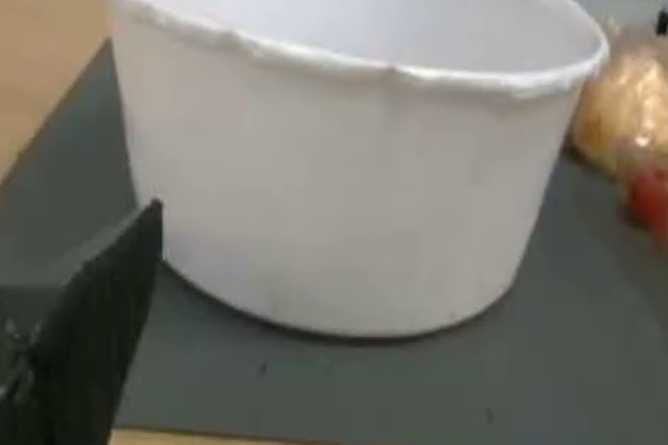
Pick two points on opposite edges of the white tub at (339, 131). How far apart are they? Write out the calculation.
Physical size ~ 17.8 cm
Endpoints: (120, 87), (548, 173)
Apparent size = sqrt((548 - 120)**2 + (173 - 87)**2) = 437 px
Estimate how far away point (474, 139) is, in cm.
27.4
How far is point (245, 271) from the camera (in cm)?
29.7
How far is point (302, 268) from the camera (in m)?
0.290
